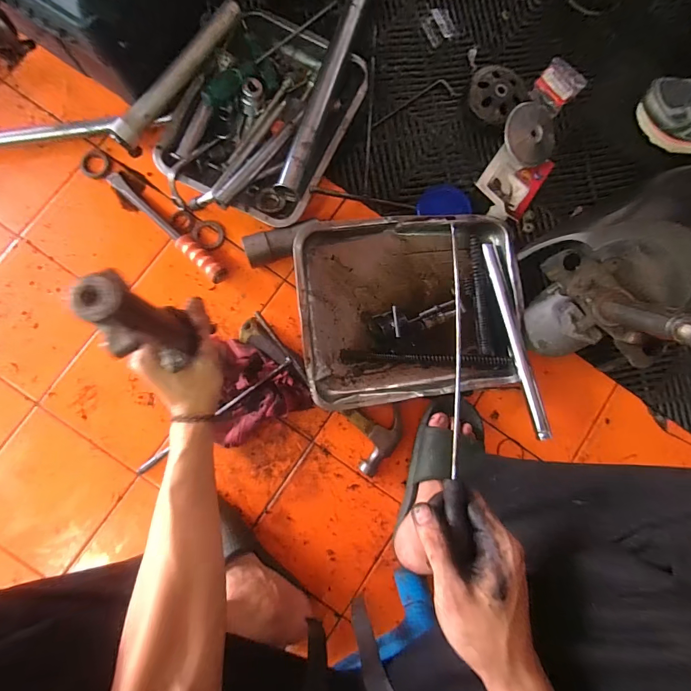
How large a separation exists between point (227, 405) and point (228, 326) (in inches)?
5.30

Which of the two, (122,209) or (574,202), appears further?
(574,202)

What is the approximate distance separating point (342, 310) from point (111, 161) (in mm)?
483

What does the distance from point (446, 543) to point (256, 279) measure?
51.2 cm

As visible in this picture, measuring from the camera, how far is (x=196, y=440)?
0.386m

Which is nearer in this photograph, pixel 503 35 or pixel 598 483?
pixel 598 483

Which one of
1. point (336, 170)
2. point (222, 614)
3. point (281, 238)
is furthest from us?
point (336, 170)

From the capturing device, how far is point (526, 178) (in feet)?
2.296

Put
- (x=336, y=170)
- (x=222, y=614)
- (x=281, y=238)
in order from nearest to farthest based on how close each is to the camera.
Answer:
(x=222, y=614), (x=281, y=238), (x=336, y=170)

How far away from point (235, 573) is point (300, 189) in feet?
1.930

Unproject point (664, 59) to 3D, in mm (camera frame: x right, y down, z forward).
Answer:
(711, -637, 825)

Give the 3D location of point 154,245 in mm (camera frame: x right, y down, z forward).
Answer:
(-327, -172, 637)

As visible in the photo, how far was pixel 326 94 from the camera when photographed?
0.621 metres

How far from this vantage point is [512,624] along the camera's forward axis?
259 mm

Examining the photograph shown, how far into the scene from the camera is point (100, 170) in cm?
64.3

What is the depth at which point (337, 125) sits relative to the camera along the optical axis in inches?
26.14

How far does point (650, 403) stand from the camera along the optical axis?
0.693 m

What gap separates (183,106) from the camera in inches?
24.74

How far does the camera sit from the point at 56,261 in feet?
2.058

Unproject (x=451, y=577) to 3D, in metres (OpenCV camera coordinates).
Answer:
(0.077, 0.168, 0.267)

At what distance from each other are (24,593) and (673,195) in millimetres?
966

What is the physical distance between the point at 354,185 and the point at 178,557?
620 millimetres

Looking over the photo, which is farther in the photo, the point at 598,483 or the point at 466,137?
the point at 466,137
